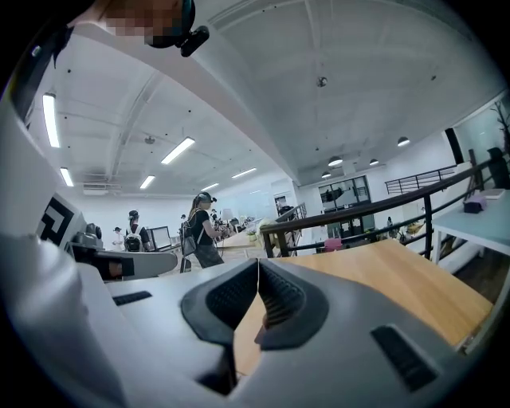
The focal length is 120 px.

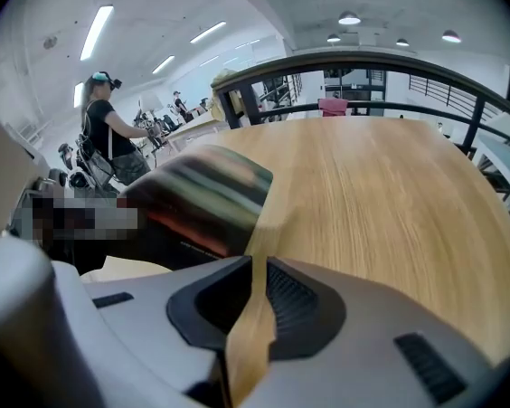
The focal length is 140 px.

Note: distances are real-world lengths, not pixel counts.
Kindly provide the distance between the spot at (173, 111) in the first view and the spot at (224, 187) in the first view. Best guess: 16.0 ft.
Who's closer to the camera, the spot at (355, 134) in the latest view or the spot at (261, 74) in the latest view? Closer: the spot at (355, 134) in the latest view
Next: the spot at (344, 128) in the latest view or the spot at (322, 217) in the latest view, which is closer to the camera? The spot at (322, 217) in the latest view is closer.
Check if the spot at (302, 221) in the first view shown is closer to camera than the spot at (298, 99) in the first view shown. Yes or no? Yes.
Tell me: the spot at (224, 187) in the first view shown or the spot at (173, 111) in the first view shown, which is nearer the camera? The spot at (173, 111) in the first view shown, it seems.
